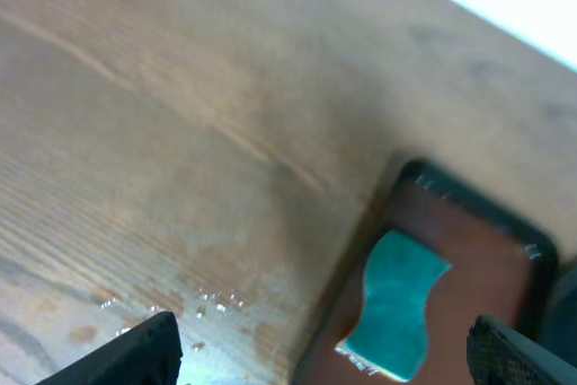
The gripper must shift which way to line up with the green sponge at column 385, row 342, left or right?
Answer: Right
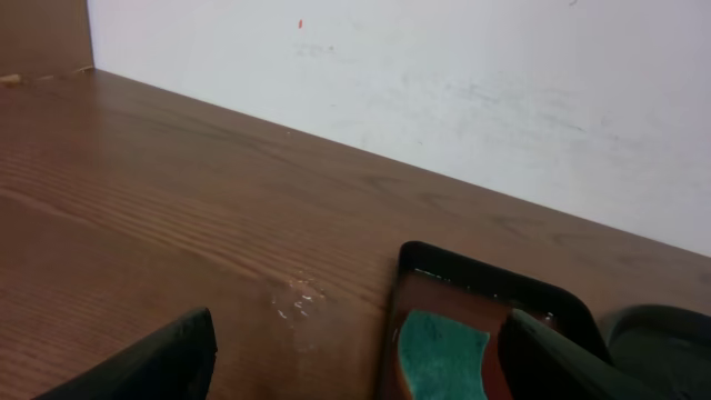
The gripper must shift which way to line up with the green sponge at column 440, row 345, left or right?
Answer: Right
